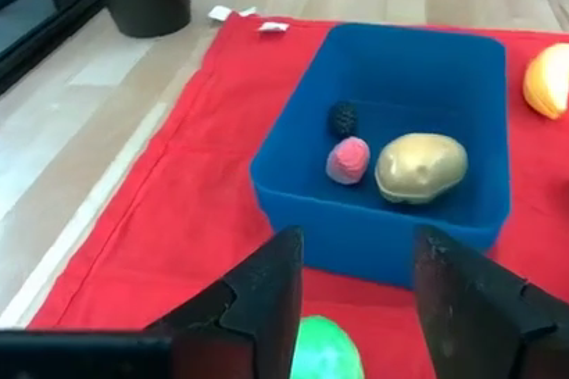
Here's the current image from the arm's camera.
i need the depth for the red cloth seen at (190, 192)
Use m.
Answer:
roughly 0.303 meters
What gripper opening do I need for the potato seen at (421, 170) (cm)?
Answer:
roughly 5.5 centimeters
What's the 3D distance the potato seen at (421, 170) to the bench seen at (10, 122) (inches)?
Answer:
roughly 13.2 inches
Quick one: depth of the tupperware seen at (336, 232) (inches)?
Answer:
roughly 8.7 inches
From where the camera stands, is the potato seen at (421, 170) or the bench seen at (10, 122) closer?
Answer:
the potato
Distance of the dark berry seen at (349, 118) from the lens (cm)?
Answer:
roughly 33.4 centimeters
